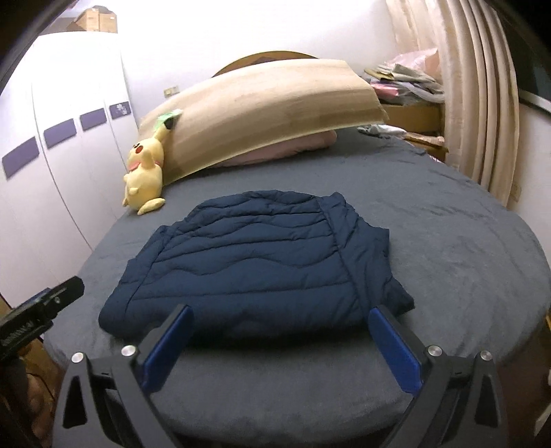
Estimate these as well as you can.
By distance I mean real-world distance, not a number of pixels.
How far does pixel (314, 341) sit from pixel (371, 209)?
about 12.8 inches
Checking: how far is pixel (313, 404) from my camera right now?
about 6.9 inches
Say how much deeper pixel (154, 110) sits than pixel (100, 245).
about 11.4 inches
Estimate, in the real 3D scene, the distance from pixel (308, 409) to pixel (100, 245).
about 30.2 inches
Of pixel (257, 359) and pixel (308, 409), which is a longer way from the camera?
pixel (257, 359)
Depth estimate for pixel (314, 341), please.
about 9.3 inches
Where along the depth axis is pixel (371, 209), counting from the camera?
about 17.3 inches
